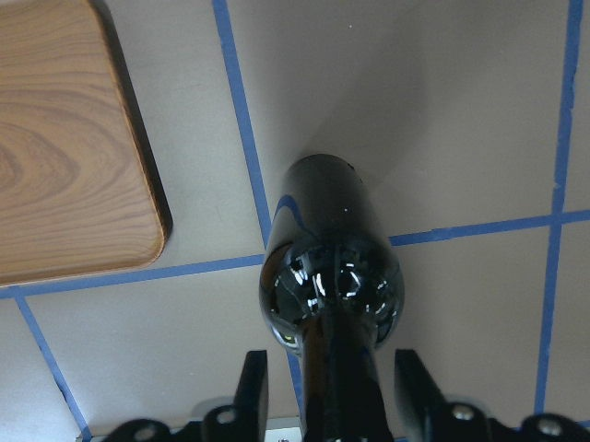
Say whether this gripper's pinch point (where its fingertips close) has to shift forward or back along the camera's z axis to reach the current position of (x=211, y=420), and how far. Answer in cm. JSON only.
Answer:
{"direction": "back", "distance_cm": 5.0}

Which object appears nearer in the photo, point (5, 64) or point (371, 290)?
point (371, 290)

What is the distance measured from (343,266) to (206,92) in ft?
0.638

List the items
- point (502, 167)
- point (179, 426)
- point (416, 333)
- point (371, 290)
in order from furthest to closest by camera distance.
point (179, 426) → point (416, 333) → point (502, 167) → point (371, 290)

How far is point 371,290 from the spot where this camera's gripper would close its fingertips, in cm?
4.7

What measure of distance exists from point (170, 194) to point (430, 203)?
0.214m

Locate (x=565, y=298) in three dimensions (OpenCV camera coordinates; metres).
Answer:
(0.243, 0.069, 0.386)

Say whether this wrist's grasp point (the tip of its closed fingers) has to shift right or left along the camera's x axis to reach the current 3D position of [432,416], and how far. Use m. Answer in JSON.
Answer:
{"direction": "right", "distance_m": 0.023}

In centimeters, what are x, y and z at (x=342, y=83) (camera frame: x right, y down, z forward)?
(3.3, -10.3, 31.5)

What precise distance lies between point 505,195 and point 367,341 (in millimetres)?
242

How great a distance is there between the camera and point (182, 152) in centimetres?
33.8

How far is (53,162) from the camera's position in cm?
34.1

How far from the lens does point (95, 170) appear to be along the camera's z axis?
1.125ft

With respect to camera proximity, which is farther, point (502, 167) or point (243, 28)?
point (502, 167)

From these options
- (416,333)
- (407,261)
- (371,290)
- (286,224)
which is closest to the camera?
(371,290)

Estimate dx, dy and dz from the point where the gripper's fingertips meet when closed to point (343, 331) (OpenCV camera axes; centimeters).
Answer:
(0.5, -1.6, 0.4)

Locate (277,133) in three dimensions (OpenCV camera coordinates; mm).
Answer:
(-16, -69, 331)

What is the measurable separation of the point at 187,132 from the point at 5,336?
28.3 centimetres

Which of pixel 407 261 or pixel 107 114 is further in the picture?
pixel 407 261

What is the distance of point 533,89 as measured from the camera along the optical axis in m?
0.314

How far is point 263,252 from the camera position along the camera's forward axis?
373mm

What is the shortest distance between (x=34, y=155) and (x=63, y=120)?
4.0 cm

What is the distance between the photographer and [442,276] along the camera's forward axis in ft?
1.244

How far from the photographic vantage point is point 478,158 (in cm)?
33.6

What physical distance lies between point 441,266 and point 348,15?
0.717ft

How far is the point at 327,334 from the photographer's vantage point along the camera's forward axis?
163mm

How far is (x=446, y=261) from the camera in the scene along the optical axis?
37.3 cm
